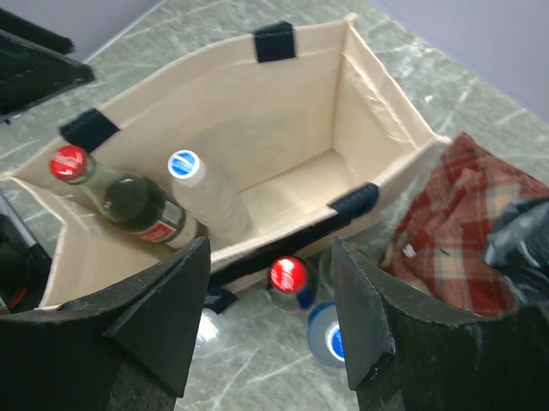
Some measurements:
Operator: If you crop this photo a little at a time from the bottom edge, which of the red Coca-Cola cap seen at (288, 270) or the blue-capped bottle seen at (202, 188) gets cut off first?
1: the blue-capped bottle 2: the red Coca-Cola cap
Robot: 2
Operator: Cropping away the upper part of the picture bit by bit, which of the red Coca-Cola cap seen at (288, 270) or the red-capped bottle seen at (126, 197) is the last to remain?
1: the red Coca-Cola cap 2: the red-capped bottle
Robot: 1
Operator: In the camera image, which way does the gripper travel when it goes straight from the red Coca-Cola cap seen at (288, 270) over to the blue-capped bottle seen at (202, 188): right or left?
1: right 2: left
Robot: 2
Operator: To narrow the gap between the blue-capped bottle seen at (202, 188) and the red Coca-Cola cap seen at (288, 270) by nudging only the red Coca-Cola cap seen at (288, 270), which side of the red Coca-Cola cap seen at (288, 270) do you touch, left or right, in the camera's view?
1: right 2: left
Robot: 1
